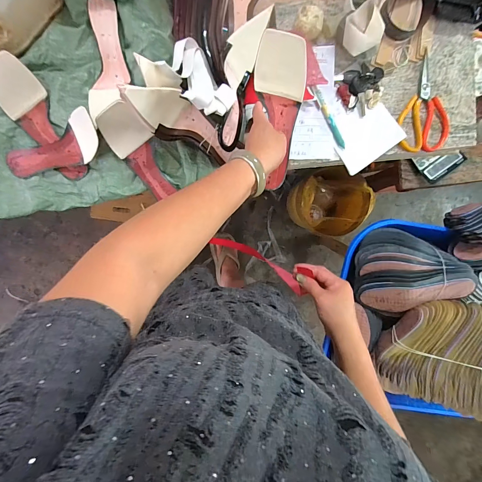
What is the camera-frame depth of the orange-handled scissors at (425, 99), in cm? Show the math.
Edges: (426, 52), (434, 151)
True size across the line of sight ~ 19.8 cm
Size in pixels = sqrt((434 - 426)**2 + (151 - 52)**2) = 99 px
Focal length ~ 280 px
Depth = focal length * true size / size in pixels = 280 * 19.8 / 99 = 56.0 cm
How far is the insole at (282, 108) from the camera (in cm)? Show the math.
Edges: (277, 29), (277, 188)
True size across the line of sight ~ 27.3 cm
Size in pixels = 188 - 29 = 159 px
Depth = focal length * true size / size in pixels = 280 * 27.3 / 159 = 48.1 cm
